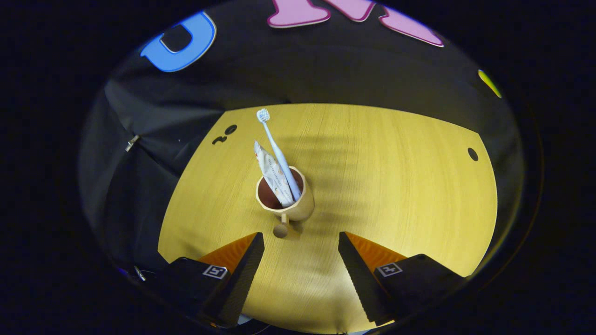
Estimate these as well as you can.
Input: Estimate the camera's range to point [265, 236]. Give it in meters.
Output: ~0.291 m.
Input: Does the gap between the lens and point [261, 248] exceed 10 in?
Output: Nope.
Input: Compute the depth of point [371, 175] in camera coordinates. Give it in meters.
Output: ~0.304 m.
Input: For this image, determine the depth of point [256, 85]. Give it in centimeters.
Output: ~38.4 cm.
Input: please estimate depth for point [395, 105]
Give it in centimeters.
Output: ~34.7 cm.
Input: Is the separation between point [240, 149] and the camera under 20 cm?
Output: Nope.
